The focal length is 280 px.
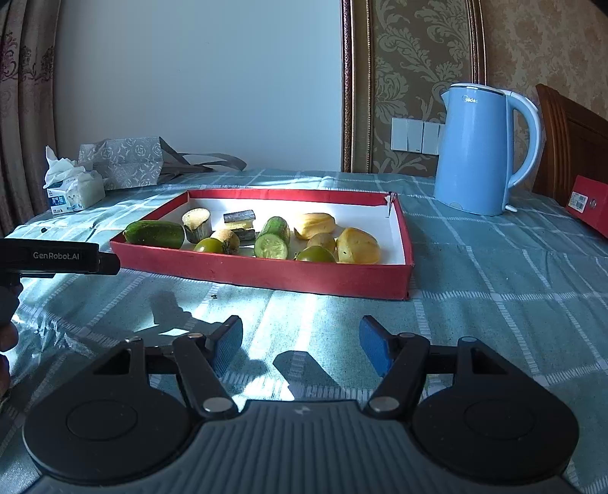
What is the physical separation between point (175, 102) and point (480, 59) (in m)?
0.948

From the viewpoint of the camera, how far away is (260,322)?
0.700ft

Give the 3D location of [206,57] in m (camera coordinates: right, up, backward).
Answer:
(-0.295, 0.609, -0.699)

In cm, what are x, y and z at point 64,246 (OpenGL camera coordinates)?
(-16.8, 0.4, -15.0)

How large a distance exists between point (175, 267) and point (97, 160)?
0.564 m

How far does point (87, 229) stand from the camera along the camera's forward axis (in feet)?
1.277

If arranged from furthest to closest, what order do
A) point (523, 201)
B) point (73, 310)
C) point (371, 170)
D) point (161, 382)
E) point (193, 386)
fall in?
point (371, 170) → point (523, 201) → point (73, 310) → point (161, 382) → point (193, 386)

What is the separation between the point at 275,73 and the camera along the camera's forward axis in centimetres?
69.2

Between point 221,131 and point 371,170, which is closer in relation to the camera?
point 371,170

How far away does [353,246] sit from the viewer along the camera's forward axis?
0.268 meters

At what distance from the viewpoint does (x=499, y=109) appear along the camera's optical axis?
35.2cm

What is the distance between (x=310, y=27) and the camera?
0.610 meters

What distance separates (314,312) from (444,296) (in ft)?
0.395

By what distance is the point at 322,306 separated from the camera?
0.230 metres

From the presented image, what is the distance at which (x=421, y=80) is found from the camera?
607 millimetres

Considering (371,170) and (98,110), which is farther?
(98,110)

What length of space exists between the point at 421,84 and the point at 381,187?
354mm

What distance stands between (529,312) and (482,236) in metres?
0.173

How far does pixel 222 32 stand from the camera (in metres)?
0.655

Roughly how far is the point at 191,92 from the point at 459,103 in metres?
0.768

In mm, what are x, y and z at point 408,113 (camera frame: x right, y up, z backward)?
(284, 372, -654)

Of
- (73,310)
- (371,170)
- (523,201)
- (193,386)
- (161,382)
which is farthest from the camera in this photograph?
(371,170)
